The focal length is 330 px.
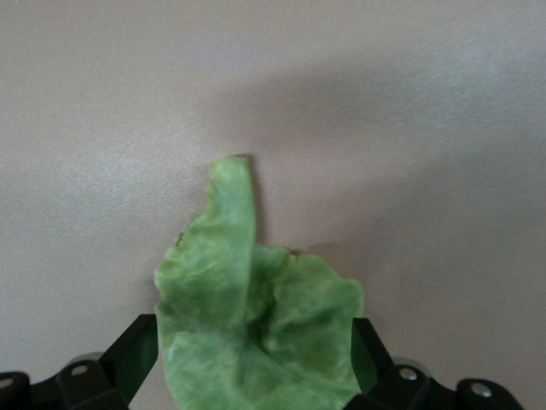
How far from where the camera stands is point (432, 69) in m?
0.142

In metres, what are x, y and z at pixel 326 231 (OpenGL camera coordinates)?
(0.024, -0.011, -0.156)

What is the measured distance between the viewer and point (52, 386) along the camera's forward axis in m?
0.105

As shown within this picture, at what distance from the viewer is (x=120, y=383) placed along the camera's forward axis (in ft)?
0.384

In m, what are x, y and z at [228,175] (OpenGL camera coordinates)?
(-0.021, 0.014, -0.145)

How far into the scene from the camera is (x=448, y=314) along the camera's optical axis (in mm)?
163

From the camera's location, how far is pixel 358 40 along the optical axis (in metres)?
0.141

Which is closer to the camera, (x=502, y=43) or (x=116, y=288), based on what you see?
(x=502, y=43)

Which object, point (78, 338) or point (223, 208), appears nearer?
point (223, 208)

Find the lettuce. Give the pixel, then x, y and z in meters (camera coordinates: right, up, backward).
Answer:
(255, 316), at (-0.010, -0.052, -0.158)

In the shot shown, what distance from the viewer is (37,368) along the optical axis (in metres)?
0.171

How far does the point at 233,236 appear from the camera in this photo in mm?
146

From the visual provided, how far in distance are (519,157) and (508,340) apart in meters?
0.091

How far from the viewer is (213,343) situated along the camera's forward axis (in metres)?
0.154

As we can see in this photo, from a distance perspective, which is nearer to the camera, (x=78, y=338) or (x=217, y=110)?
(x=217, y=110)

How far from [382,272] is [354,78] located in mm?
91

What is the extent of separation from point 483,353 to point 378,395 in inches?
4.30

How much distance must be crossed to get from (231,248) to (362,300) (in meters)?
0.066
